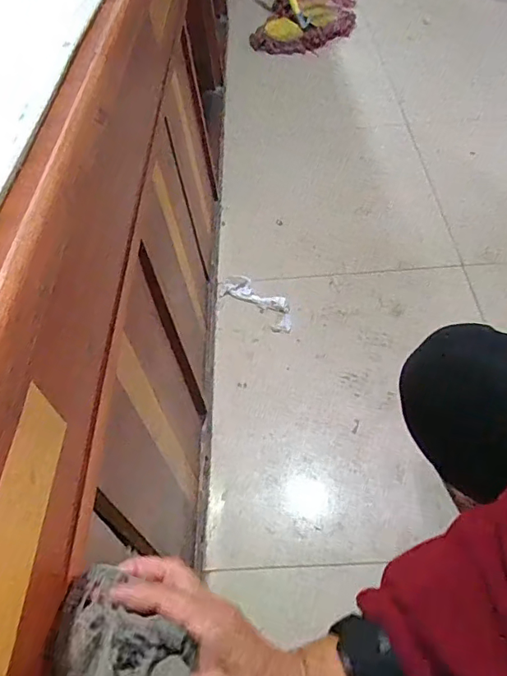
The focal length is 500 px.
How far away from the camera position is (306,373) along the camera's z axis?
0.982m

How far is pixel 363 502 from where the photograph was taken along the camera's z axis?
0.828 meters

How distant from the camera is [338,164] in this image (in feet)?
4.500

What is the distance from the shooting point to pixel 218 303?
3.602 feet

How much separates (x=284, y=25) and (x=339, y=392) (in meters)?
1.432

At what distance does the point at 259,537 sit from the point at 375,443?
251 mm

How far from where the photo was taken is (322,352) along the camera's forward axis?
1.005 meters

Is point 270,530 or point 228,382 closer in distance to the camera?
point 270,530

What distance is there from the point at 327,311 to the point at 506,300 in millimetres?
372

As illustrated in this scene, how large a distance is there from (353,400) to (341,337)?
0.143 metres

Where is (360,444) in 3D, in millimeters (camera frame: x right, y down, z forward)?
(187, 185, 886)

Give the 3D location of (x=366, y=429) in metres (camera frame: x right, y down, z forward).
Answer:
(0.201, 0.161, 0.899)

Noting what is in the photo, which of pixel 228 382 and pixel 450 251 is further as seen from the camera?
pixel 450 251

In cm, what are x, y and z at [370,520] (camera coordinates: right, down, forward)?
(18.5, 28.7, 81.0)

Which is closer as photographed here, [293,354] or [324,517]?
[324,517]

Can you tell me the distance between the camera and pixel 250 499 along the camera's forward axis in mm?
851

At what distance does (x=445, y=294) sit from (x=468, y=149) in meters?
0.540

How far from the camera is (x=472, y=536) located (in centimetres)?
36.6

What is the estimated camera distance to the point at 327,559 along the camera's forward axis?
78.6 cm

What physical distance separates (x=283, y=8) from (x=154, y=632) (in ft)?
6.929

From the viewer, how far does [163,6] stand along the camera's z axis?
0.805 meters

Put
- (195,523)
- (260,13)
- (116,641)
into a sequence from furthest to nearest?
(260,13), (195,523), (116,641)

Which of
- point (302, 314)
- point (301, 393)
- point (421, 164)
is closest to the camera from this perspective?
point (301, 393)
